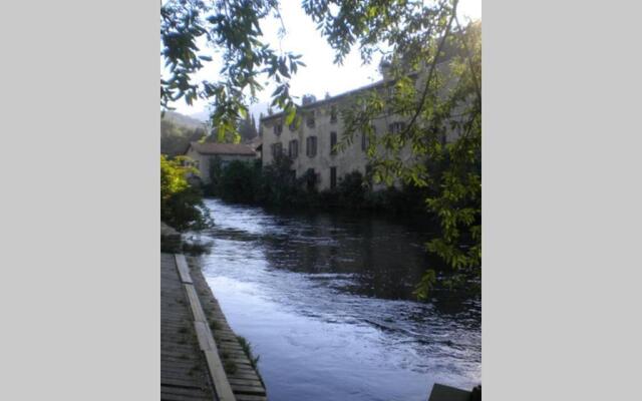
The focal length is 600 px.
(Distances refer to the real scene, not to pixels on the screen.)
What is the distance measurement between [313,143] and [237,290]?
2990 centimetres

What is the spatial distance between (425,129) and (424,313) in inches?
212

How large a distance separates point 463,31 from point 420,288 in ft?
6.62

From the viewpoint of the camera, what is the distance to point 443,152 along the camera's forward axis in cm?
491

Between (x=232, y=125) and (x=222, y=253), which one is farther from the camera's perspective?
(x=222, y=253)

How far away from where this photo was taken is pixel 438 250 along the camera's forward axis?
4.30 metres

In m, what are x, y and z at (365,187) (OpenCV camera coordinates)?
(0.40, -0.11, 5.40)

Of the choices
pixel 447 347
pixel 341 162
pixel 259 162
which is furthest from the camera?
pixel 259 162

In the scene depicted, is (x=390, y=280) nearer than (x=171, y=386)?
No

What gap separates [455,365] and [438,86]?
11.7ft

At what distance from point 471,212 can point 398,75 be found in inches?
68.2

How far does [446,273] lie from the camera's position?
13000 mm

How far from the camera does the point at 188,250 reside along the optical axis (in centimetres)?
1586

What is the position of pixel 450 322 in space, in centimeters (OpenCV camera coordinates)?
(197, 185, 910)

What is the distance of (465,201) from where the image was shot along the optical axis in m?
4.87

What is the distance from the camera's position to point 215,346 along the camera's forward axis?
5992mm

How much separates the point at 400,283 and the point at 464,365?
16.2 ft

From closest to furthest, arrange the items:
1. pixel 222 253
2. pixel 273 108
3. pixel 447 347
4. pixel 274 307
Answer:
pixel 273 108 < pixel 447 347 < pixel 274 307 < pixel 222 253

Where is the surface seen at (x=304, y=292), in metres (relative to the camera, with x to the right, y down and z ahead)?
(-0.31, 1.73, 11.28)

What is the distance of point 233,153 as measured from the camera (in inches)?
2459

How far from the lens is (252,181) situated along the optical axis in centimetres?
4569

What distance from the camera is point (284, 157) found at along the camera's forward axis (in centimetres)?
4250

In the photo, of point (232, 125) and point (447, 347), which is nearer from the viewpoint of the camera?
point (232, 125)
